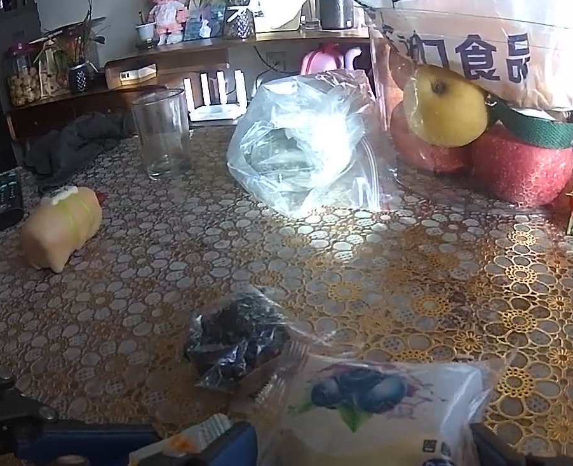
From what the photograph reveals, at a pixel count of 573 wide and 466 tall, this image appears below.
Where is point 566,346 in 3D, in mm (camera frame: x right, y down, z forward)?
(140, 54, 203)

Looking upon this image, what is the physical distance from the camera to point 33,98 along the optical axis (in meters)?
2.21

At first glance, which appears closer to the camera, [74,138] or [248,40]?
[74,138]

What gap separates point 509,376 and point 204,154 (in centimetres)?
39.2

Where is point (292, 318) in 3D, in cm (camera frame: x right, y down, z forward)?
(0.3, 4.5, 24.9)

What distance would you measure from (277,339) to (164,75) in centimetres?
190.7

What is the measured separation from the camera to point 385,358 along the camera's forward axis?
0.702 ft

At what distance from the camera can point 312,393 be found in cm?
13.7

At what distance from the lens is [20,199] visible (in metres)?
0.45

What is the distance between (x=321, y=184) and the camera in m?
0.34

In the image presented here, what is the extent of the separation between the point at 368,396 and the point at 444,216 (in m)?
0.23

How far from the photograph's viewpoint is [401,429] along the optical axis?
11.7 centimetres

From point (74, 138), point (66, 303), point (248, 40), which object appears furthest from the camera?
point (248, 40)

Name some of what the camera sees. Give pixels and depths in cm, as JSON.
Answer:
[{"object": "wrapped blueberry cake", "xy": [367, 434], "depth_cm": 11.9}]

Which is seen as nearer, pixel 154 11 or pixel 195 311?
pixel 195 311

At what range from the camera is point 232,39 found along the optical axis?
5.648 ft

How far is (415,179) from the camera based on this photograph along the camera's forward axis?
1.268 ft

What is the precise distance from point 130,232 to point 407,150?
0.750ft
